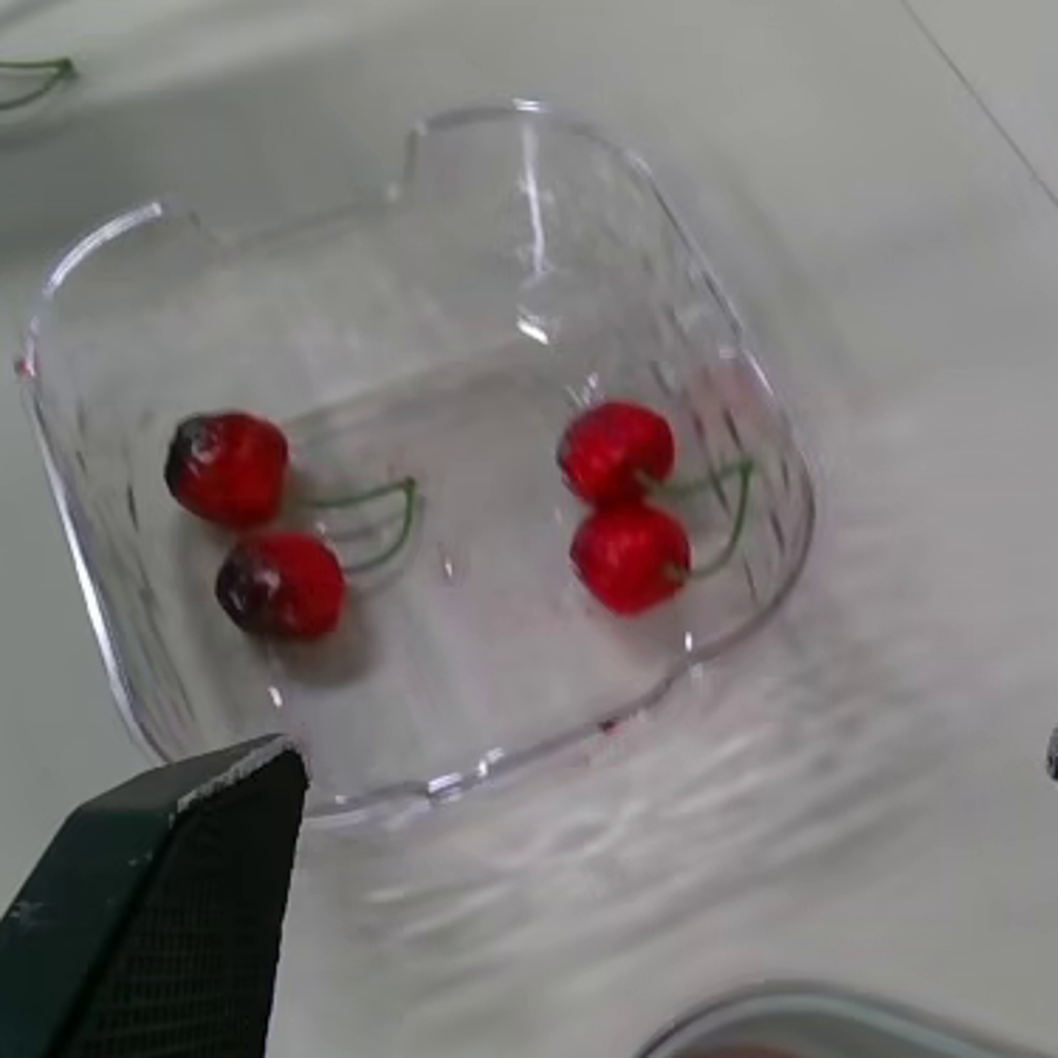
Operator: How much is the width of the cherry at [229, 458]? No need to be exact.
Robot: The cherry at [229, 458] measures 3 cm across.
